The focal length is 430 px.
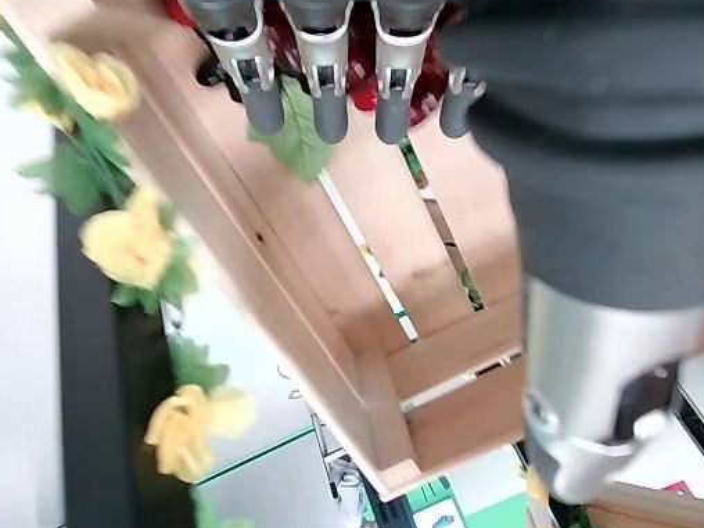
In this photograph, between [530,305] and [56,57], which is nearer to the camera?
[530,305]

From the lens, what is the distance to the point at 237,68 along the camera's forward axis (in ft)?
0.438

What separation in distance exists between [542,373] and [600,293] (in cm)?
2.5

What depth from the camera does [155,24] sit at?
222mm

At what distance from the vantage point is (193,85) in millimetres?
263

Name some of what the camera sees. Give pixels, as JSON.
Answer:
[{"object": "crate", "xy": [379, 233]}]

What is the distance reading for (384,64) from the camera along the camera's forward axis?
147 mm

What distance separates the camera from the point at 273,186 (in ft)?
0.988

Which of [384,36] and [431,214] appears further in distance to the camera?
[431,214]

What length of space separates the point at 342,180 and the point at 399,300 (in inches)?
4.41

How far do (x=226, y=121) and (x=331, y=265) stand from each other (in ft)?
0.411

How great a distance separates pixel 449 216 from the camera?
12.74 inches

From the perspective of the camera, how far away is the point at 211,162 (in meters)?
0.261

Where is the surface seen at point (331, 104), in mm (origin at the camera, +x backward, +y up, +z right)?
(-166, 60, -7)

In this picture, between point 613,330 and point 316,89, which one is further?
point 316,89

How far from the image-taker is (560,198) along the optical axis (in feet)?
0.196

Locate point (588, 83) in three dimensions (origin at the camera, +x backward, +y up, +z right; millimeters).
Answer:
(-49, 21, 27)

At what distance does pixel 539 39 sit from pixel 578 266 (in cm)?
3.4
